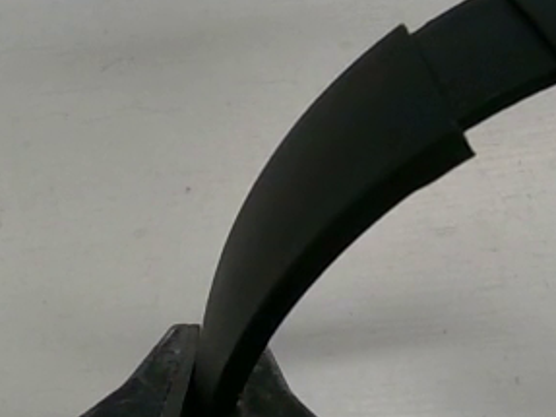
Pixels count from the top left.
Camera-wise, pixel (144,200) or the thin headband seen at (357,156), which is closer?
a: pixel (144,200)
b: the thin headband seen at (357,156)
b
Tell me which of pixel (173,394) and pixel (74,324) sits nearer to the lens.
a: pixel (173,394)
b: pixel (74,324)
a
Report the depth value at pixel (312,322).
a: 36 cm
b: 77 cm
a
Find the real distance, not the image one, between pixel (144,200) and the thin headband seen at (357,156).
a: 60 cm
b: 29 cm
b
